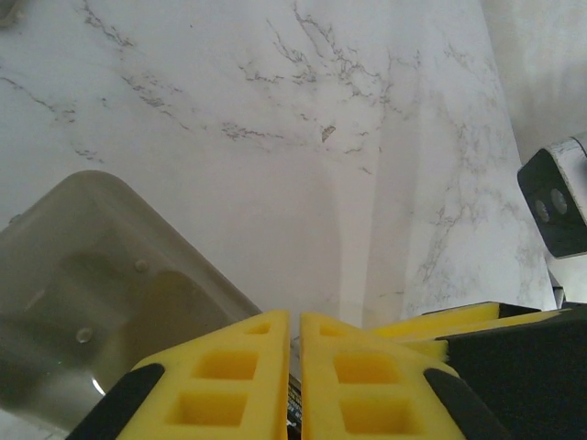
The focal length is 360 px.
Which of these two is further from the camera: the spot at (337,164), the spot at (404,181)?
The spot at (404,181).

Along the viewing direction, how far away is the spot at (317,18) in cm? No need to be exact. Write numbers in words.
Nineteen centimetres.

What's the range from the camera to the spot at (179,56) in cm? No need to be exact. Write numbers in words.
Twelve centimetres.

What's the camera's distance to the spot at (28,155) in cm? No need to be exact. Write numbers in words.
Nine centimetres.

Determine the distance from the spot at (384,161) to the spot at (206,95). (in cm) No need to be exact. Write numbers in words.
Twelve centimetres.

